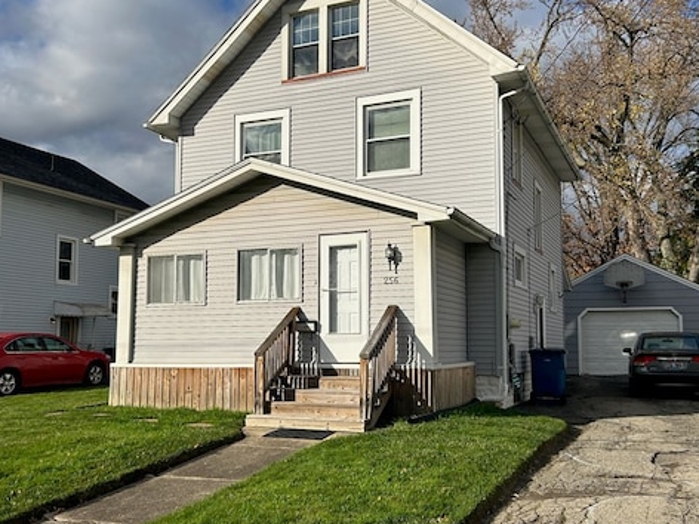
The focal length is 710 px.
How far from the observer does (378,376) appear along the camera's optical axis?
34.3ft

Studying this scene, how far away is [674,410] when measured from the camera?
1329 centimetres

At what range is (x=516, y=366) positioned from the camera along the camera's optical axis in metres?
14.4

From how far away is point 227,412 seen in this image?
38.0ft

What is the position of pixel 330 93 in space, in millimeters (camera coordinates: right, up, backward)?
(-395, 3577, -15204)

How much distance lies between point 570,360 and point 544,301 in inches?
215

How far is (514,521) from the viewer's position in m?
6.14

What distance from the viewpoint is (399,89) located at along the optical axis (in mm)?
14638

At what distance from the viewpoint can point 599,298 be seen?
22.8 metres

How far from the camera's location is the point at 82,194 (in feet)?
81.3

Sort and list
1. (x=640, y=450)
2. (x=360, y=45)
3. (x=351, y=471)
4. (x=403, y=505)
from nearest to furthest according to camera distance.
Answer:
(x=403, y=505) → (x=351, y=471) → (x=640, y=450) → (x=360, y=45)

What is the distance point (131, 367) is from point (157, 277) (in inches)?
68.0

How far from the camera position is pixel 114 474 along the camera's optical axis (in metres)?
7.54

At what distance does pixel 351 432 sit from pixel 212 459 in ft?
6.92

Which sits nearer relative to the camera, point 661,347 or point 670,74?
point 661,347

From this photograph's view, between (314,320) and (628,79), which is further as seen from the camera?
(628,79)

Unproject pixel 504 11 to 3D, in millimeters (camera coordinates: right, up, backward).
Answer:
(6743, 10929, -31239)

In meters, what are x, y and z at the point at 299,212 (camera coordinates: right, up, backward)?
(-0.86, 0.86, -12.30)

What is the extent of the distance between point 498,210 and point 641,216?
702 inches

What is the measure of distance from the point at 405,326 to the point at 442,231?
1854 millimetres

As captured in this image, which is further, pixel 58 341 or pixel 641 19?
pixel 641 19

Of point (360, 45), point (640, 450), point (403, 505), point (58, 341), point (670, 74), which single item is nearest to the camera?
point (403, 505)

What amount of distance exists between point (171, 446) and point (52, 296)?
17.0 m
